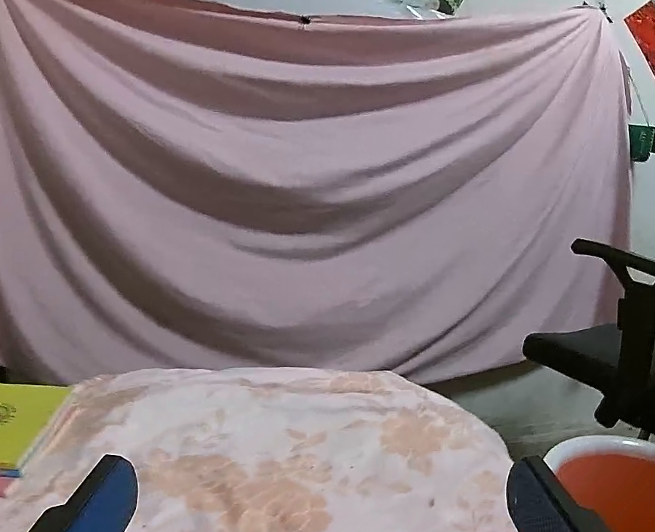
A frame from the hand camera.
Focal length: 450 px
- Which lies at a shorter distance from the camera: the point at (147, 65) or the point at (477, 160)? Tell me briefly.
- The point at (147, 65), by the look of it.
- Which lies at a shorter distance from the camera: the point at (64, 367) or the point at (450, 301)? Tell me briefly.
- The point at (64, 367), by the look of it.
- Report the depth value at the point at (272, 291). Tell me briefly.
- Looks like 101.0 cm.
- I want to know how far the point at (282, 55) is from the camera. Tell me briefly.
- Close to 97.4 cm.
- Camera distance of the point at (430, 355)? Tell me briefly.
- About 111.7 cm.
- How much is the distance from the point at (450, 301) to the point at (272, 291)? Tell me briefly.
- Roughly 44.9 cm.
- how far apart the point at (282, 55) and the point at (477, 160)
Tell me briefly.
- About 55.1 cm apart.
